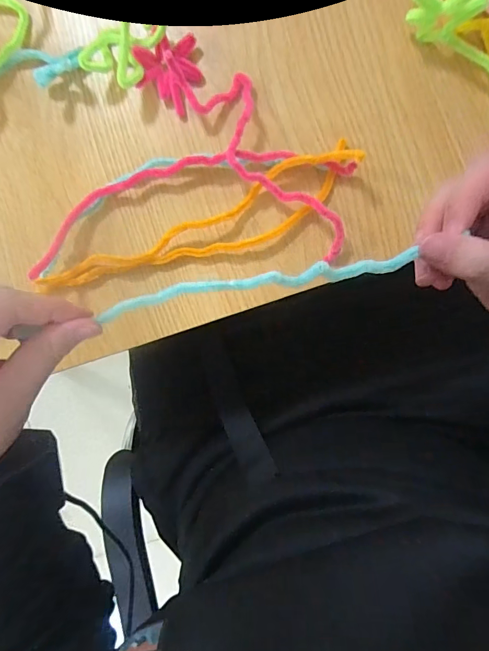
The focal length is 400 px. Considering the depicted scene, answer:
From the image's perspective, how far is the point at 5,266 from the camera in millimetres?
337

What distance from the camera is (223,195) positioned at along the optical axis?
1.023ft

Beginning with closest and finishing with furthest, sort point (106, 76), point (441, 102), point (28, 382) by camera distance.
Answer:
1. point (28, 382)
2. point (441, 102)
3. point (106, 76)

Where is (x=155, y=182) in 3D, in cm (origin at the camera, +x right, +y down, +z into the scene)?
(-7.1, -11.4, 31.8)

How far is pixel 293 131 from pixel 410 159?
0.090 m

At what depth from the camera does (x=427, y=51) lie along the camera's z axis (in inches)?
11.44

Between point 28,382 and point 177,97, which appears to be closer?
point 28,382

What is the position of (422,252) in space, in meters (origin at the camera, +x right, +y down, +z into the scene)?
(0.088, -0.036, 0.198)

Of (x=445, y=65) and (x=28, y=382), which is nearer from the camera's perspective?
(x=28, y=382)

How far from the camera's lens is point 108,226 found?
12.81 inches

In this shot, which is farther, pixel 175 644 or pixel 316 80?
pixel 316 80

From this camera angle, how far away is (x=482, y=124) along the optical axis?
28.6 centimetres

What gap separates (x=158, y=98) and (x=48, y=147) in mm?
100

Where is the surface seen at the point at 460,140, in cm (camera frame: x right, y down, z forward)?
(15.5, -13.3, 28.7)

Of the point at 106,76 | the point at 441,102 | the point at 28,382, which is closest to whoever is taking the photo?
the point at 28,382

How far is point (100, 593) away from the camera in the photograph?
354mm

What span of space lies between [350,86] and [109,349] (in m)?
0.277

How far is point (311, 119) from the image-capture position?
0.301 metres

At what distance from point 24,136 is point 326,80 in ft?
0.810

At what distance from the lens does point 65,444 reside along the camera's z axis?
1.158m

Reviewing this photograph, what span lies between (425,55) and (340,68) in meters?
0.061

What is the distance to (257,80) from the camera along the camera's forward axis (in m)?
0.305

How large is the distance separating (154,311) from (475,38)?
0.306m
